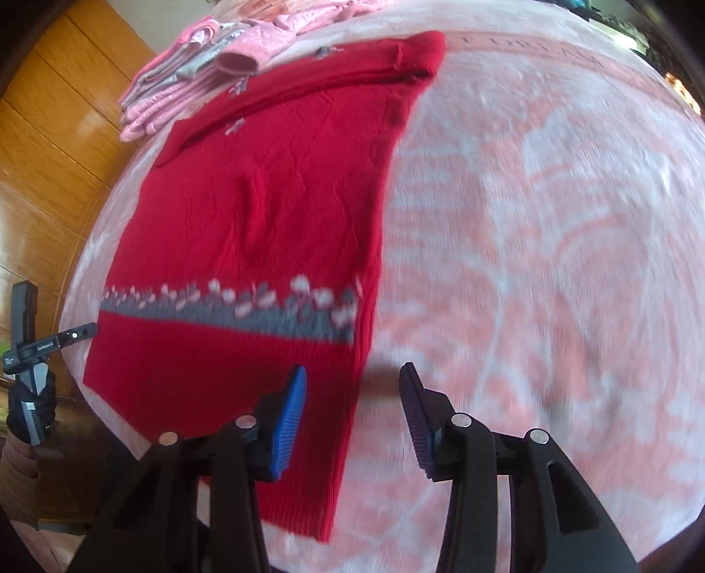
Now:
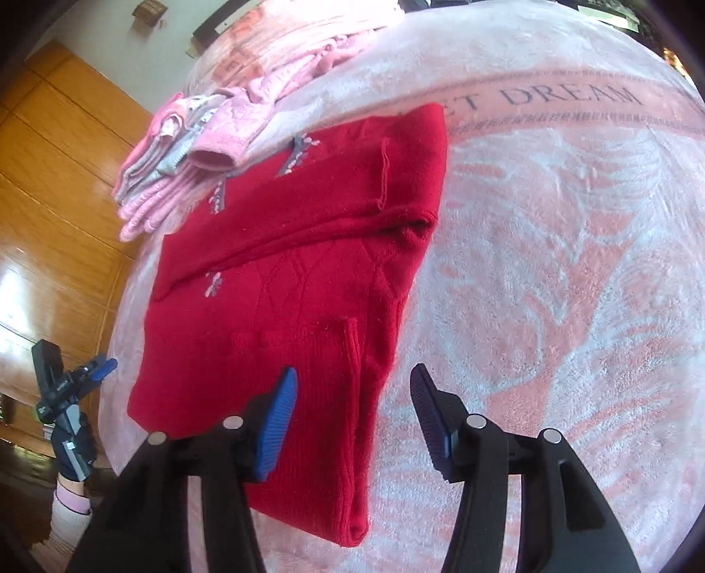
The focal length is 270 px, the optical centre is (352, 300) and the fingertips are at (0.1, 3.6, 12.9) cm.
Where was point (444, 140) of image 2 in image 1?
[443, 48]
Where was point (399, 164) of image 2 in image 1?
[410, 53]
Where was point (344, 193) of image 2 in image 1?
[367, 64]
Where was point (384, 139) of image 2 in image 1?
[399, 43]
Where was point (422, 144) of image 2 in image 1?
[427, 47]
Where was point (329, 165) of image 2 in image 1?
[354, 55]
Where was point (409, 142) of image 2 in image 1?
[417, 46]
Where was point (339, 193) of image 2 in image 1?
[363, 64]
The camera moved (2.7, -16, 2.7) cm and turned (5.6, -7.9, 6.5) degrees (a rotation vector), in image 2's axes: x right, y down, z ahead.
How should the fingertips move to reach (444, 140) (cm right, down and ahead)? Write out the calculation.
Match in image 1: (443, 48)
Lens distortion: too large to triangulate
Estimated depth ~ 19.0 cm
Right of the camera ~ 7.8 cm
Down from the camera ~ -13.5 cm
From the fingertips = (right, down, depth) - fingertips = (7.8, -13.5, 19.0) - (0.1, 3.6, 12.9) = (7.7, -17.1, 6.1) cm
Would closing now pinch that exact spot? no
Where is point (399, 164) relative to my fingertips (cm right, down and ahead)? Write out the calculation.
Match in image 1: (410, 53)
Lens distortion: too large to triangulate
Estimated depth ~ 19.9 cm
Right of the camera ~ 3.9 cm
Down from the camera ~ -11.1 cm
From the fingertips = (right, down, depth) - fingertips = (3.9, -11.1, 19.9) - (0.1, 3.6, 12.9) = (3.8, -14.7, 7.0) cm
Would closing now pinch that exact spot? no
